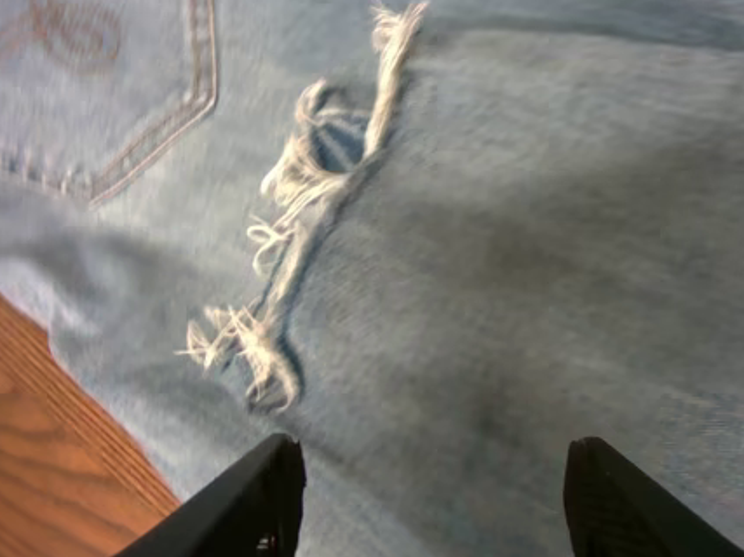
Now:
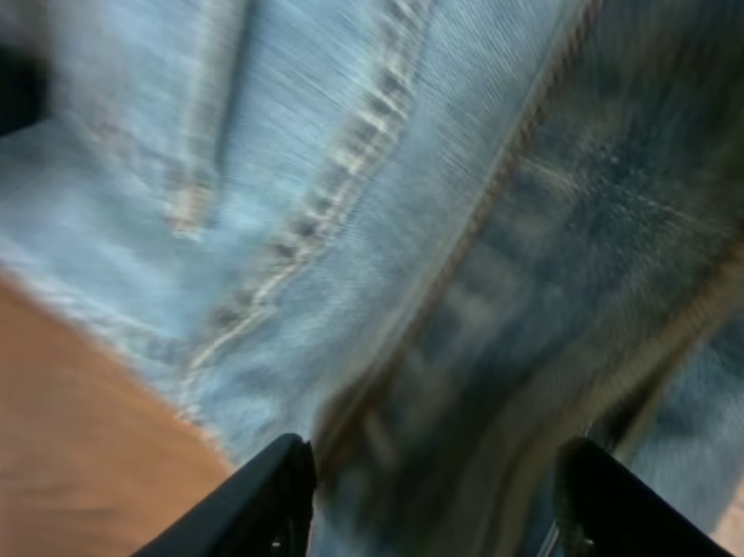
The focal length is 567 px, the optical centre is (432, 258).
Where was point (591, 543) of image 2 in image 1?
on the gripper
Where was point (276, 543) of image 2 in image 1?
on the gripper
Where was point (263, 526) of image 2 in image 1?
on the gripper
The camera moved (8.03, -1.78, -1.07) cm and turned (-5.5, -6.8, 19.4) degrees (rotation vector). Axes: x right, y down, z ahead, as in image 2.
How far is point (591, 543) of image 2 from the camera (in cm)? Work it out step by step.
Same point in image 1: it moves with the camera, so can't triangulate
Estimated depth ≈ 7.8 cm
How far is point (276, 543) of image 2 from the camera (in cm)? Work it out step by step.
Same point in image 1: it moves with the camera, so can't triangulate
Estimated depth ≈ 8.0 cm
